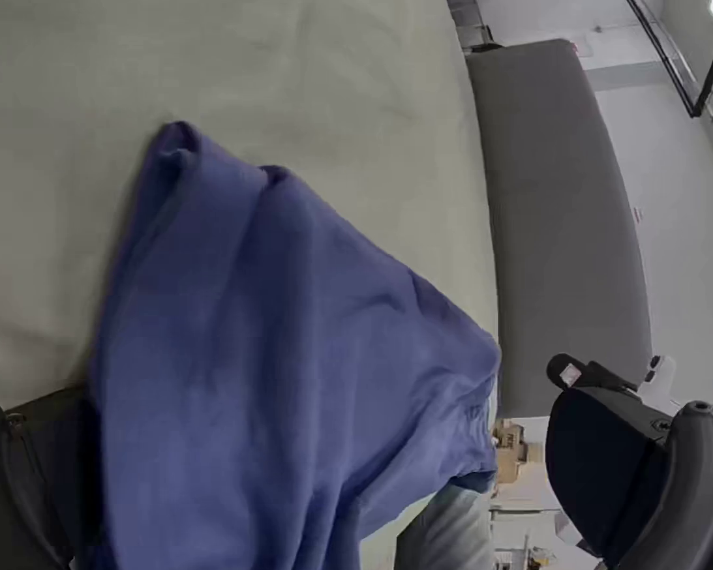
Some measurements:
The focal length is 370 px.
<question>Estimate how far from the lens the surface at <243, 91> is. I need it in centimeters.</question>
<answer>Approximately 13.9 cm.</answer>
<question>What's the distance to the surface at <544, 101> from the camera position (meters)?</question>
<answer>Approximately 1.188 m.</answer>
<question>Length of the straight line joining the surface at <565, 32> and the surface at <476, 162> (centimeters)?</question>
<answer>Approximately 895.6 cm.</answer>
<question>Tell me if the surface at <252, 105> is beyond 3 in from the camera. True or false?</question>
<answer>True.</answer>
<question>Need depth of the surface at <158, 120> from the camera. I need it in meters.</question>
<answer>Approximately 0.103 m.</answer>
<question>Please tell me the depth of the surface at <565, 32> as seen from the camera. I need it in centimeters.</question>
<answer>Approximately 644.0 cm.</answer>
